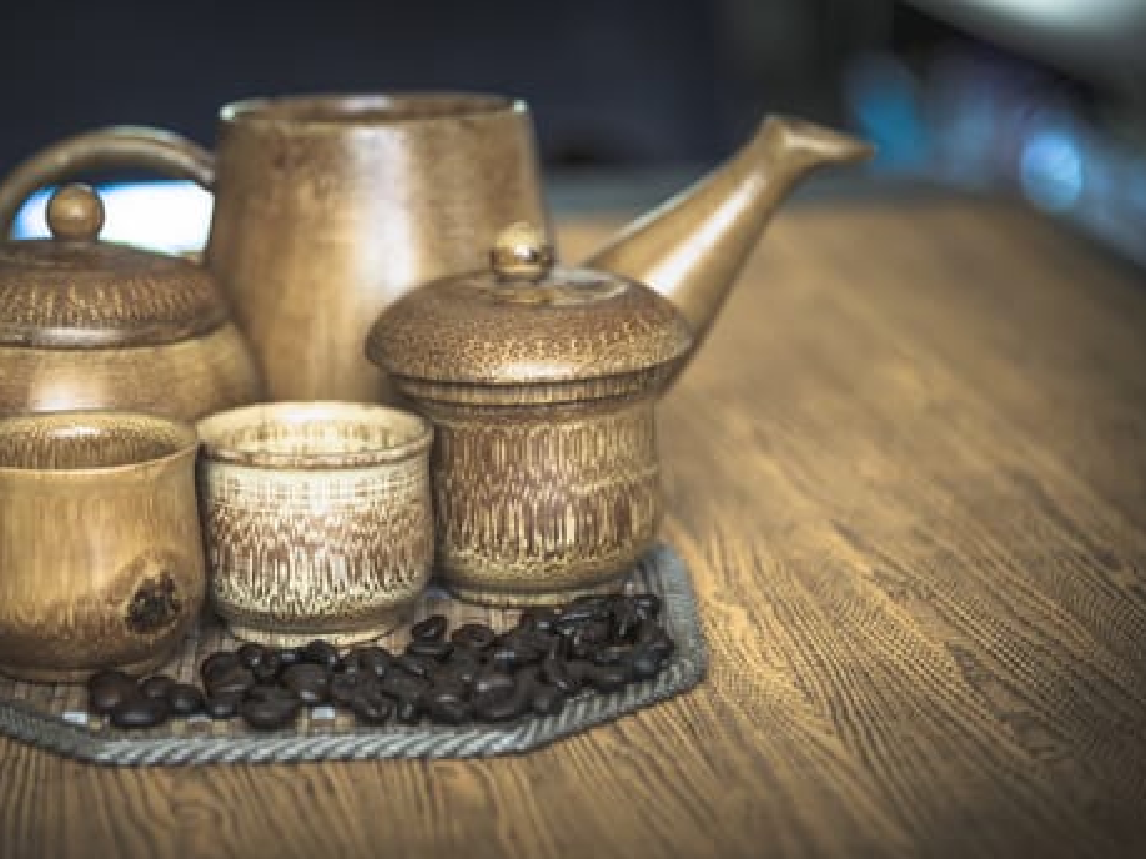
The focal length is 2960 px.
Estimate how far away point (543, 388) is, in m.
0.66
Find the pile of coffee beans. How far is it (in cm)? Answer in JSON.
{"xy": [413, 670], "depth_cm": 63.4}
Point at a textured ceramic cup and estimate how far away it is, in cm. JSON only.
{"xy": [76, 540], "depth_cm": 61.7}
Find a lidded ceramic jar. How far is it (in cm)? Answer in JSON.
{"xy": [538, 420], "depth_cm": 66.9}
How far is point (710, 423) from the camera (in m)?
0.86
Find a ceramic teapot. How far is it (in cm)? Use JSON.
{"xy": [405, 213], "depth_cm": 72.8}
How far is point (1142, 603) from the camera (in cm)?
69.0
